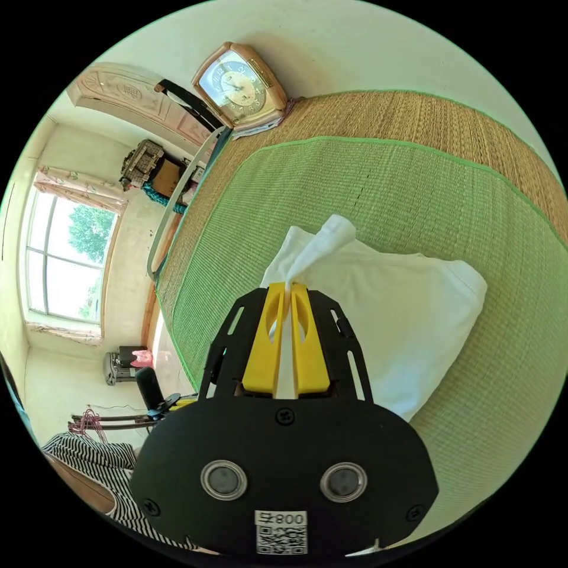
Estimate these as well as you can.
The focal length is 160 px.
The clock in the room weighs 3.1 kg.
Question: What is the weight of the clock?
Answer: 3.1 kg

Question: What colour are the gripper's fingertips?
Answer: Yellow

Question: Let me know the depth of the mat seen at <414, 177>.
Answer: Around 193 millimeters.

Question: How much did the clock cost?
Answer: The photo can't show that.

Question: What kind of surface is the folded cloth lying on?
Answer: A woven mat

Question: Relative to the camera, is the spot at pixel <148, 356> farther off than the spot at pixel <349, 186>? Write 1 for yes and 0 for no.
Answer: 1

